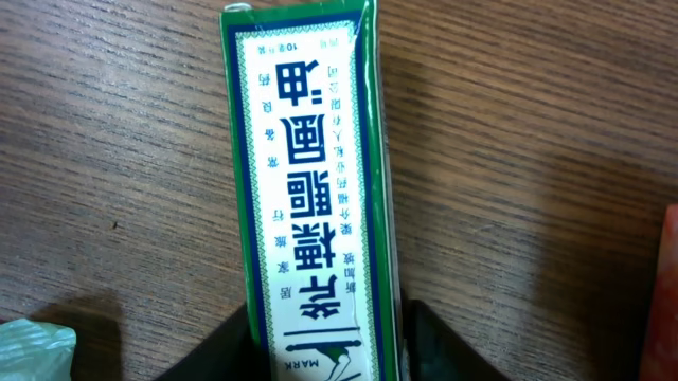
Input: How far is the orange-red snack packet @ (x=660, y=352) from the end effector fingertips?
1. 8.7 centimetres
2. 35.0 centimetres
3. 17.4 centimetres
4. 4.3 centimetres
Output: 1. 8.7 centimetres
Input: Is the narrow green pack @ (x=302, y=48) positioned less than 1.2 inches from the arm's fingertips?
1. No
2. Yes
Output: 1. No
